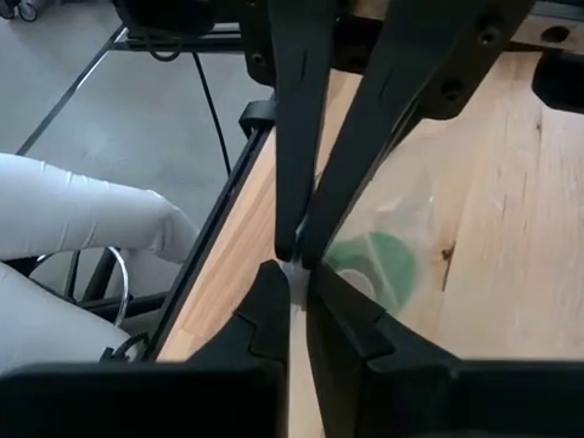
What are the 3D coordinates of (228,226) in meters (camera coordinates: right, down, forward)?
(-0.057, 0.007, 0.345)

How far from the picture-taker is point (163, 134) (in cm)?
154.8

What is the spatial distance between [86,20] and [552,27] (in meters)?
2.770

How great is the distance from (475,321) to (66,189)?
0.657 metres

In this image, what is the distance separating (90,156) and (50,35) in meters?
1.295

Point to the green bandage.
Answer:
[371, 263]

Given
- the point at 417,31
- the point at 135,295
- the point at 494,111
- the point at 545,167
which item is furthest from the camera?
the point at 135,295

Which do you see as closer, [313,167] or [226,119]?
[313,167]

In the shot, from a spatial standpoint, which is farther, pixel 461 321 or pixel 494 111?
pixel 494 111

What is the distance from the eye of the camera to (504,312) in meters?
0.258

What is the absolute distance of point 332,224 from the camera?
0.301ft

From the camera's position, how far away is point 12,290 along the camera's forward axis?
1.847 feet

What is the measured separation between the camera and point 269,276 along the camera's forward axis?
9.4 cm

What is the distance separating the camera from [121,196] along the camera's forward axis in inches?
28.11

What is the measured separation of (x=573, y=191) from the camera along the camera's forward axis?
0.939 ft

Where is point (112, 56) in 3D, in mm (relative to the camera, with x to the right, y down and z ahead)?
(-938, -848, 1963)

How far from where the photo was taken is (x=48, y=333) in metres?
0.566

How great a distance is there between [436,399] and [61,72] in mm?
2509
